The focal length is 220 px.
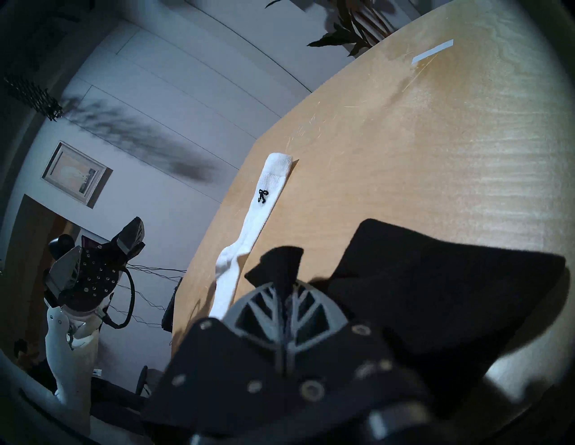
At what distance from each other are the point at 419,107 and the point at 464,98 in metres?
0.035

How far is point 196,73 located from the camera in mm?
2026

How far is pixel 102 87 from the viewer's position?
65.38 inches

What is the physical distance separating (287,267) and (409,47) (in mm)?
251

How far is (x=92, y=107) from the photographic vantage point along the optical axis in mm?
1643

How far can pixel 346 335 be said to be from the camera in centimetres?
6.6

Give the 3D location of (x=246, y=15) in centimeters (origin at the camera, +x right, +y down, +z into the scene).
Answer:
(-31.2, -171.5, 154.8)

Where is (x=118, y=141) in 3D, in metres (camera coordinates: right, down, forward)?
(-1.512, -0.725, 1.785)

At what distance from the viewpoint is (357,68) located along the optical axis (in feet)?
0.921

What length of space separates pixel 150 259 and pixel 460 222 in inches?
91.45

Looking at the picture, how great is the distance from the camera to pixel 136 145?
1.857 meters

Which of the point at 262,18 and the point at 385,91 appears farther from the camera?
the point at 262,18

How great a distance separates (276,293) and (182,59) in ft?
8.870

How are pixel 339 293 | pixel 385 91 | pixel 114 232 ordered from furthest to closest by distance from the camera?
pixel 114 232 > pixel 385 91 > pixel 339 293

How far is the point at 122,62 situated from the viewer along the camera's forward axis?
5.609ft

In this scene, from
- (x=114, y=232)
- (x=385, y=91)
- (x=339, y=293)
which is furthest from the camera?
(x=114, y=232)

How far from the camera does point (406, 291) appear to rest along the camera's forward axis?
0.082 meters

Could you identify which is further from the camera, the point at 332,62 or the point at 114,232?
the point at 114,232

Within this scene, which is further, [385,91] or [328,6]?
[328,6]

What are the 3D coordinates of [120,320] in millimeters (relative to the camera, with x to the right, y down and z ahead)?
(-1576, 956, 1862)

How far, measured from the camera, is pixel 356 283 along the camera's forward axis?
0.345 feet

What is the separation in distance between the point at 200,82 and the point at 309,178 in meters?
2.429

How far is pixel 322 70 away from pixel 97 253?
7.021 ft
